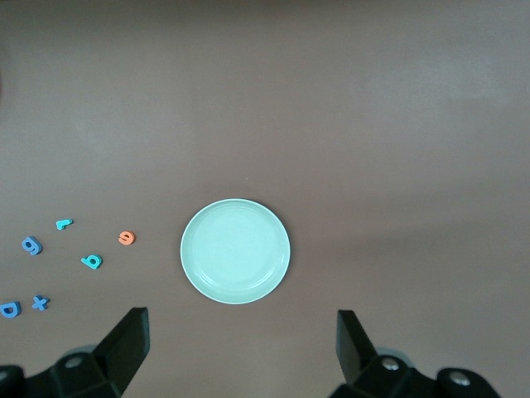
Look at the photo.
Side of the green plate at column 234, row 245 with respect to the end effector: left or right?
Left.
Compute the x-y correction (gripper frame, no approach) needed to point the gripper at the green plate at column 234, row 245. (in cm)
Left 4.5 centimeters and down 7.4 centimeters.
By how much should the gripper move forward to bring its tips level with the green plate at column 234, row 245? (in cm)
Roughly 42.9 centimeters.
